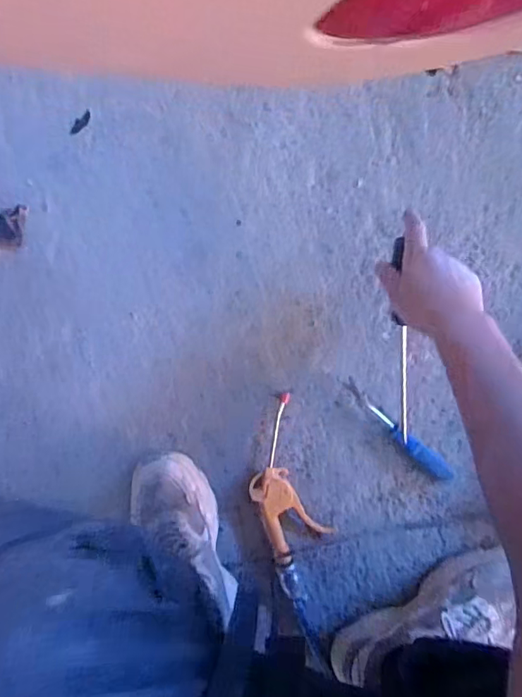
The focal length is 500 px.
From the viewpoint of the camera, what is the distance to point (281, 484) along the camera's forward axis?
2.126 feet

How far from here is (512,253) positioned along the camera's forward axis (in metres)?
0.630

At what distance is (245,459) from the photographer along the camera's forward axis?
2.189ft

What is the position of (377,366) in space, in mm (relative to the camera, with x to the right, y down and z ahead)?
(151, 23, 644)

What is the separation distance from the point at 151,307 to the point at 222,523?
1.001 feet

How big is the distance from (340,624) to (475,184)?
60.8cm

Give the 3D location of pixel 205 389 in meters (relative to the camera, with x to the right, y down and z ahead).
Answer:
(-0.074, 0.054, 0.665)

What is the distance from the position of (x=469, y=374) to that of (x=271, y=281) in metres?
0.299

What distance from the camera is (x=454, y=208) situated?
62.8 centimetres

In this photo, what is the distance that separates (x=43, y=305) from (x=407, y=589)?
2.035 feet

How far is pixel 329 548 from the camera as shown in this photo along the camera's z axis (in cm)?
67.7

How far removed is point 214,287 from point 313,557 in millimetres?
387

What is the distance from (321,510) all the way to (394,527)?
0.099 m

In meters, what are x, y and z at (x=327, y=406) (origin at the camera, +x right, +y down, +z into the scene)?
(0.087, 0.076, 0.655)

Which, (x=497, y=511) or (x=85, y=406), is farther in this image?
(x=85, y=406)

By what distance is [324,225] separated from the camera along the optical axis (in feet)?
2.087

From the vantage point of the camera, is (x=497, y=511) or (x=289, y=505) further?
(x=289, y=505)

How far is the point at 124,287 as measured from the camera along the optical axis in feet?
2.153

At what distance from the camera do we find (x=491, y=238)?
632 mm

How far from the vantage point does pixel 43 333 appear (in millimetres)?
667
